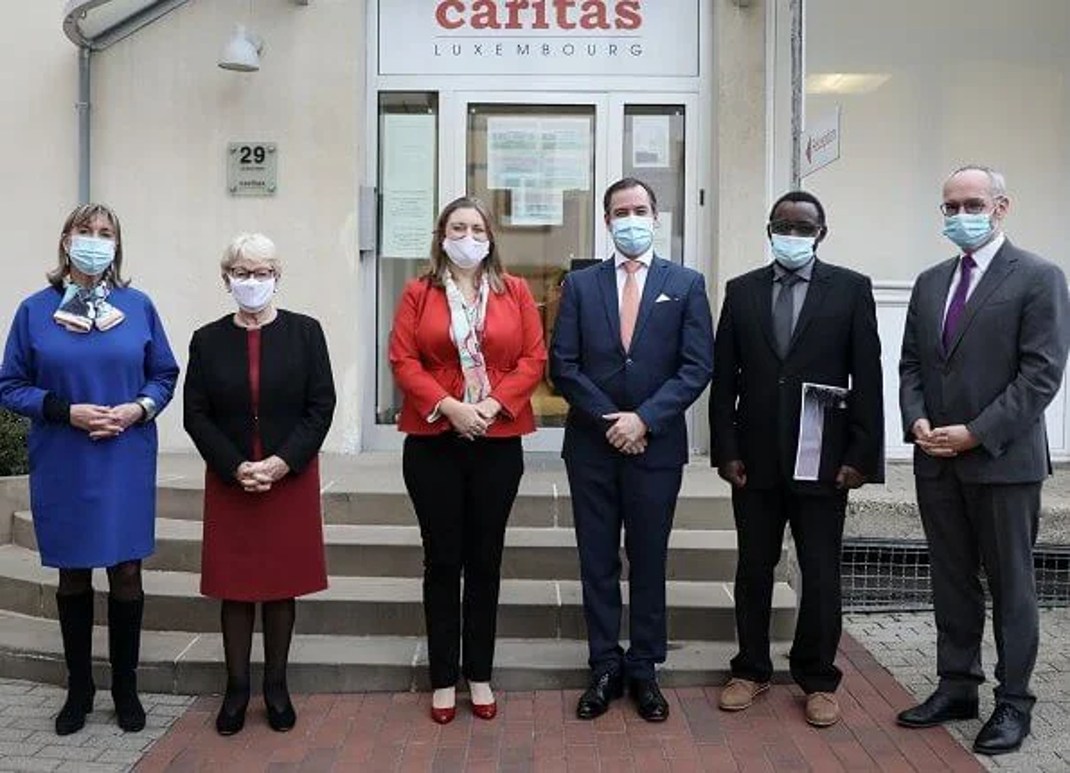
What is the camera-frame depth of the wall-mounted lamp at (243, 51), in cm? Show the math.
Edge pixels: (240, 25), (240, 72)
True span across the line of sight ~ 29.4 cm
Apparent span = 72 - 25 = 47 px
Focal length ~ 1130 px
Depth = focal length * true span / apparent span = 1130 * 29.4 / 47 = 706.9 cm
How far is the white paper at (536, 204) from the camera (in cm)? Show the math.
Edge pixels: (510, 206), (563, 206)
True span across the line of sight ~ 35.8 cm
Apparent span = 563 - 510 = 53 px
Depth = focal length * true span / apparent span = 1130 * 35.8 / 53 = 763.3 cm
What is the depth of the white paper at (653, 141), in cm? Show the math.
Edge pixels: (650, 115), (650, 168)
True span across the line of sight ~ 35.3 cm
Apparent span = 168 - 115 = 53 px
Depth = focal length * true span / apparent span = 1130 * 35.3 / 53 = 752.6 cm
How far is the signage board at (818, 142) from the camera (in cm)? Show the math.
Edge pixels: (837, 107), (801, 177)
True span across the line of sight ~ 35.7 cm
Apparent span = sqrt((837 - 801)**2 + (177 - 107)**2) = 79 px
Depth = focal length * true span / apparent span = 1130 * 35.7 / 79 = 510.6 cm
